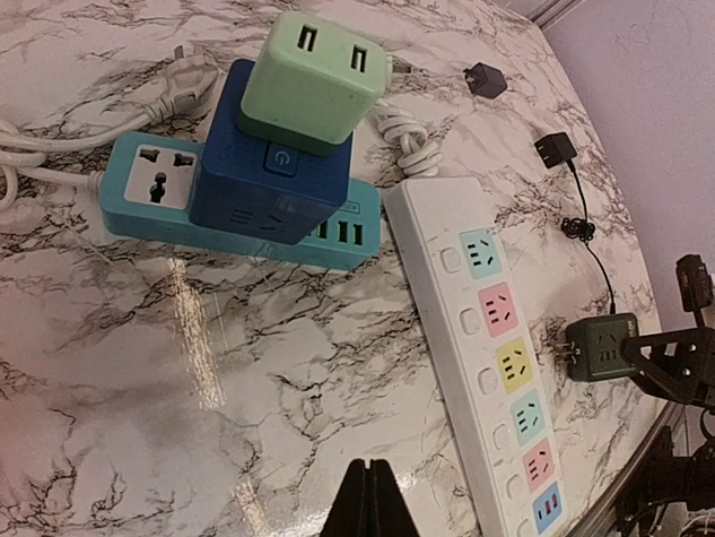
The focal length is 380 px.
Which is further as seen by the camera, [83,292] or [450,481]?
[450,481]

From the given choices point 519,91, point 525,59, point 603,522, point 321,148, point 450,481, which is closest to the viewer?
point 321,148

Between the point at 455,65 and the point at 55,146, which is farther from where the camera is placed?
the point at 455,65

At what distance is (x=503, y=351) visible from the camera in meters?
0.25

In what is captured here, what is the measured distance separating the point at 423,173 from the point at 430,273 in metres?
0.08

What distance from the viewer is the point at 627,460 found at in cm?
34.9

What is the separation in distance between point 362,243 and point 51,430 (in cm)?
20.3

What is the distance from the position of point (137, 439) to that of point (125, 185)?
129 mm

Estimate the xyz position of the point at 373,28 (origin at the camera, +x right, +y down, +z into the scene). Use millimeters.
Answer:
(15, -238, 329)

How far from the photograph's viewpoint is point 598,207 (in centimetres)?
44.5

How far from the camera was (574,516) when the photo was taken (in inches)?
11.19

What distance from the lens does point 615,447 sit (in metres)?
0.34

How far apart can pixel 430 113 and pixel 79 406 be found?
1.132 ft

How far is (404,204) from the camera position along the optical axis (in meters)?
0.24

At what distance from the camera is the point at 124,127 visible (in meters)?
0.19

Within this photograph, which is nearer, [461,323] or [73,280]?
[73,280]

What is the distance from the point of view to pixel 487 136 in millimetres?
358

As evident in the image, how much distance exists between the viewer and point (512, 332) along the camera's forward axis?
10.09 inches

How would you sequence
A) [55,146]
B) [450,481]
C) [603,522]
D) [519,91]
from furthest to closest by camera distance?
[519,91]
[603,522]
[450,481]
[55,146]

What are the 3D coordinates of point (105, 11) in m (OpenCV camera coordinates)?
(-0.197, -0.201, 0.207)

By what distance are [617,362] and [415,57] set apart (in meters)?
0.35

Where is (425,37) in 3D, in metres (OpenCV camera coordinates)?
(0.073, -0.254, 0.364)

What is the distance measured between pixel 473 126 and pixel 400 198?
0.544ft
